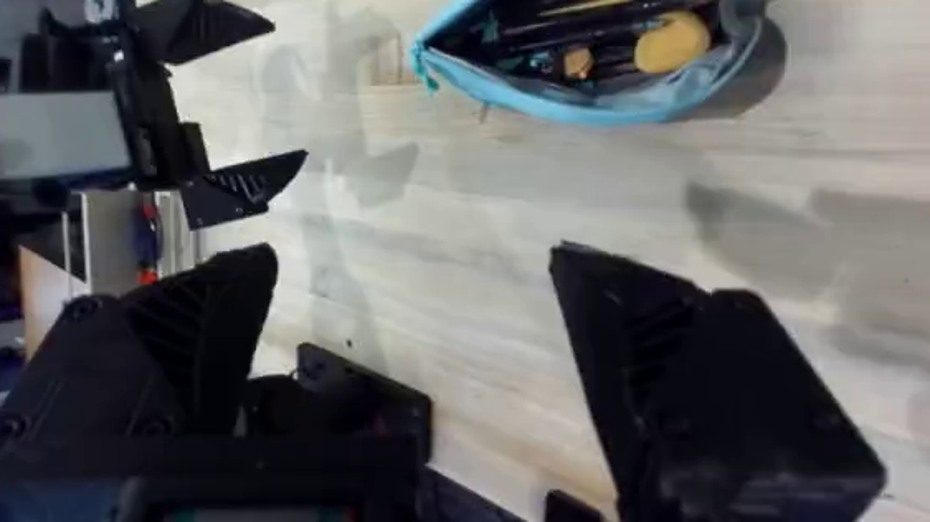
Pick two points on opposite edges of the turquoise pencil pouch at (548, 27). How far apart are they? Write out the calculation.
Physical span: about 19.4 cm
Endpoints: (427, 27), (762, 27)
Span in the image = 762 - 427 = 335 px
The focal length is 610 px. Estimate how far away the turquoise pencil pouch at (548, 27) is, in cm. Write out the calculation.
Distance from the camera = focal length * physical span / span in the image = 610 * 19.4 / 335 = 35.3 cm
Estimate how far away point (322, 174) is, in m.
0.647
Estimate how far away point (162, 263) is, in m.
0.916
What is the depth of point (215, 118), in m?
0.794
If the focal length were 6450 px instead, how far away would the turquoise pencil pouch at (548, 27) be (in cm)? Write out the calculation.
Distance from the camera = focal length * physical span / span in the image = 6450 * 19.4 / 335 = 373.5 cm
